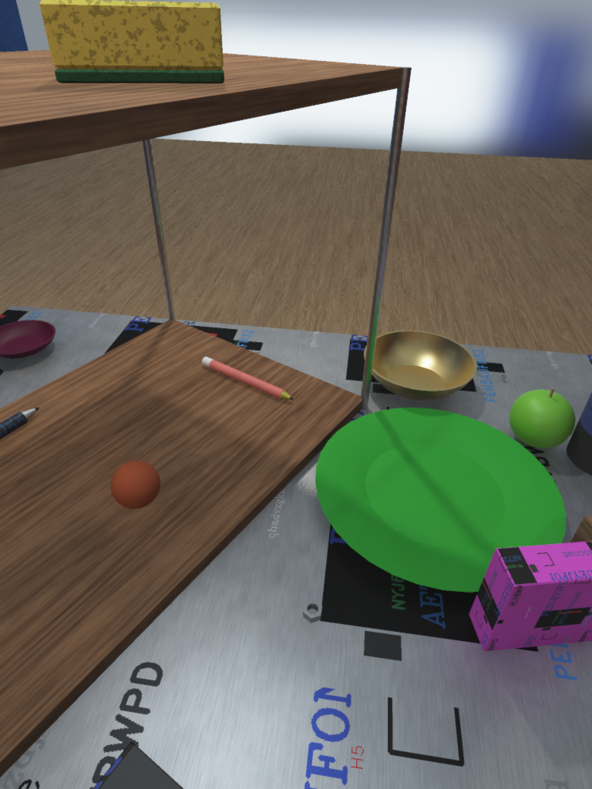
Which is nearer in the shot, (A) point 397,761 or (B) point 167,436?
(A) point 397,761

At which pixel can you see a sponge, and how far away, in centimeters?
[134, 41], 26.2 centimeters

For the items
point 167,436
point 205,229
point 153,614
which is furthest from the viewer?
point 205,229

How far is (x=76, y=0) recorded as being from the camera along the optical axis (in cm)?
25.1

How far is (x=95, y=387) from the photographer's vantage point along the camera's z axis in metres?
0.57

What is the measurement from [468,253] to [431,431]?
89.80 inches

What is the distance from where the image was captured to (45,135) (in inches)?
7.34

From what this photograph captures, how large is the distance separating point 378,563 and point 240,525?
0.382 ft

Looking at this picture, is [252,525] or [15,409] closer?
[252,525]

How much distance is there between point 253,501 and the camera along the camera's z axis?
443 mm

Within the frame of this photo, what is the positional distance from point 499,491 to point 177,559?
289 mm

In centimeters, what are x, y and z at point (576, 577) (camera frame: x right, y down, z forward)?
(17.1, 11.1, 31.4)

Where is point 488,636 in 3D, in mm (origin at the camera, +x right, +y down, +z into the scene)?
(130, 163, 347)

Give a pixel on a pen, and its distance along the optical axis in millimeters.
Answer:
[246, 378], 573 millimeters

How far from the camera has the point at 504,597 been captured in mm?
322

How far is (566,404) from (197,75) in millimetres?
424

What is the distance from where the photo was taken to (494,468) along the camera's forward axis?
490 mm

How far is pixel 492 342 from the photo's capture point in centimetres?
187.3

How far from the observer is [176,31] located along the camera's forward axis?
263 mm
